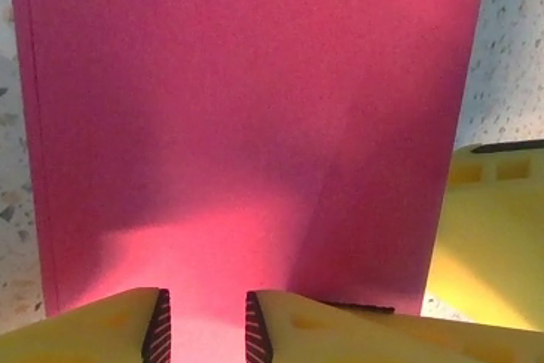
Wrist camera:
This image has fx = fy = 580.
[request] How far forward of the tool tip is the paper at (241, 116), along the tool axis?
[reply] Around 2.0 cm forward.
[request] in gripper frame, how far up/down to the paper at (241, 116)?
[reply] It's 2.5 cm up.
